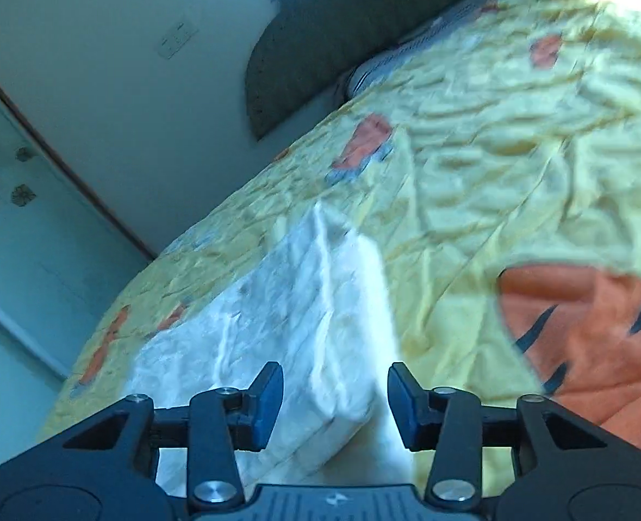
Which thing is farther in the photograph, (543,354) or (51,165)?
(51,165)

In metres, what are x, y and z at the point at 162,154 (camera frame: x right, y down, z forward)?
(-0.651, -0.441, 1.559)

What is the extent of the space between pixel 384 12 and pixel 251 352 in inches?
55.82

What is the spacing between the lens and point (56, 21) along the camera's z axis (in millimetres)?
1219

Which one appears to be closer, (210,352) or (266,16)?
(210,352)

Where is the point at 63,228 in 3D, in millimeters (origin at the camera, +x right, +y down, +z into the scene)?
(-1019, -136, 1384)

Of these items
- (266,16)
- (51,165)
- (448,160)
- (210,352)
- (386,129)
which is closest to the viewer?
(210,352)

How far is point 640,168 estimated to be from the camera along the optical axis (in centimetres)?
17.4

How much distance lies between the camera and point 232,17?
130.2 cm

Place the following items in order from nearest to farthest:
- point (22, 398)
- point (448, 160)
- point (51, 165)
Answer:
point (448, 160)
point (22, 398)
point (51, 165)

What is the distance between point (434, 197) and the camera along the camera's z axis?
1.002 ft

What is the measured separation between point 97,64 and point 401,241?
1635 millimetres

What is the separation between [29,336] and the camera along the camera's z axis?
3.341ft

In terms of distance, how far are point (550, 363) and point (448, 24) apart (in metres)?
1.178

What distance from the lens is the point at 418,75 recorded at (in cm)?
60.7

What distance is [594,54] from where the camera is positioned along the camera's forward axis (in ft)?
0.952

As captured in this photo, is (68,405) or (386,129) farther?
(68,405)

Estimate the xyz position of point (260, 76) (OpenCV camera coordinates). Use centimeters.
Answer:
(-22.5, -67.5, 138.4)

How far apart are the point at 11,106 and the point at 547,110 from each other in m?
2.014

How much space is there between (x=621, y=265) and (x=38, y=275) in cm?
151.6

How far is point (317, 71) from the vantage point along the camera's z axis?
1380 millimetres

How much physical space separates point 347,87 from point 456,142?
3.315 feet

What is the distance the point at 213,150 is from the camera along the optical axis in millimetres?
1561
